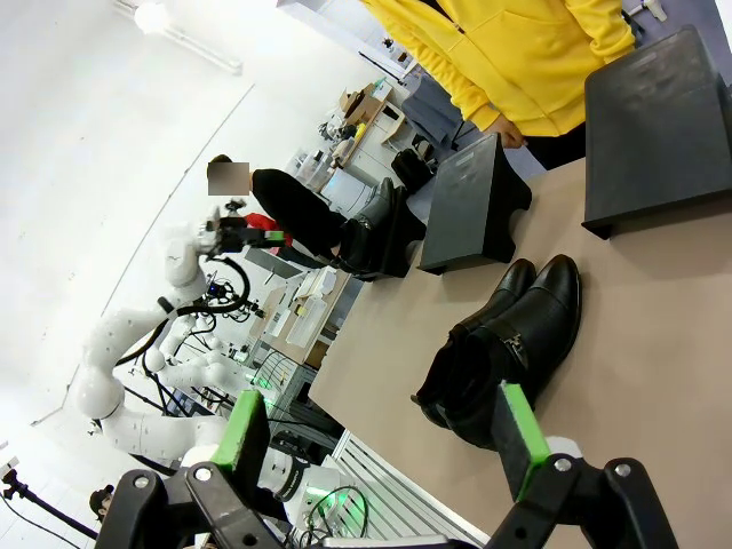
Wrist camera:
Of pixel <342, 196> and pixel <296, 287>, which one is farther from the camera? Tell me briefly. Pixel <342, 196>, by depth.
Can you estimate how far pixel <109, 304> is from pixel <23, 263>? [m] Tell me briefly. My estimate is 1.21 metres.
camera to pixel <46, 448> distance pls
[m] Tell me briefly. About 3.16 metres from the camera.
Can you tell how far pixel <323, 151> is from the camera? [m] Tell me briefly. About 5.05 metres from the camera.
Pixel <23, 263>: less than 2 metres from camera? nope
